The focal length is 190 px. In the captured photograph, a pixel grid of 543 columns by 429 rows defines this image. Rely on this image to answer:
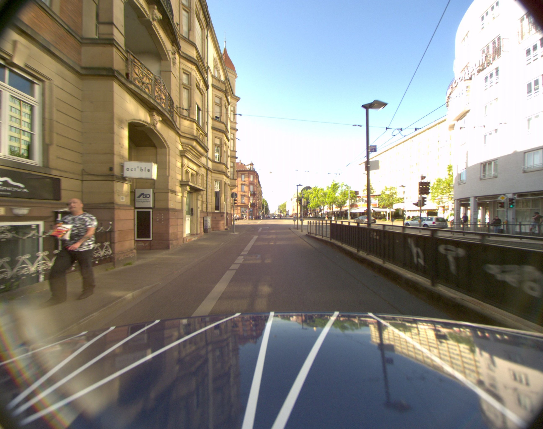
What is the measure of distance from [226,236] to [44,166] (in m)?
10.5

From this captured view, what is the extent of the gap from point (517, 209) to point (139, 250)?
102 feet

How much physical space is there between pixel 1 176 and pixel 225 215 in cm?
1594

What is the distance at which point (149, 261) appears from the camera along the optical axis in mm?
6972

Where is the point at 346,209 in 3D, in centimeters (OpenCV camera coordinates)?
(2687, -247, 6900)

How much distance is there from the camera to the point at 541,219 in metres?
14.5

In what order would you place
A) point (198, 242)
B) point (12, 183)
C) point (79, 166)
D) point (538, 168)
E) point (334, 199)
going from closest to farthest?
point (12, 183) → point (79, 166) → point (198, 242) → point (538, 168) → point (334, 199)

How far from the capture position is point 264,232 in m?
18.0

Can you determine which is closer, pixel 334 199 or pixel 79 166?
pixel 79 166

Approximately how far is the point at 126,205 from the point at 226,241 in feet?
21.0

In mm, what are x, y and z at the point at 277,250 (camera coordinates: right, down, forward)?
(257, 1650, 9454)

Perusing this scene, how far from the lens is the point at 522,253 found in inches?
321

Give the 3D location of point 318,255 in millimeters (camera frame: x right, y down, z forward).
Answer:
(1926, 1606, 8000)

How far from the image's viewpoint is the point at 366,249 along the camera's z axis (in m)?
5.26

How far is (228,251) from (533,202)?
1053 inches

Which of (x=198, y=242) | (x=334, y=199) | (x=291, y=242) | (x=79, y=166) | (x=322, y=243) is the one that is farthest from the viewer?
(x=334, y=199)

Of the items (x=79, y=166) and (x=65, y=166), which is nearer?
(x=65, y=166)

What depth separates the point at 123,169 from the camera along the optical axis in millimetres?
5673

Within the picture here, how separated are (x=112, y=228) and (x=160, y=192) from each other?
3.27 meters

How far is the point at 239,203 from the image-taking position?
6470 centimetres

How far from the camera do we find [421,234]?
16.3 m

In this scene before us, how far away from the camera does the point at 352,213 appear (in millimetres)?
70121

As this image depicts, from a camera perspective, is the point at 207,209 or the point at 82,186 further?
the point at 207,209
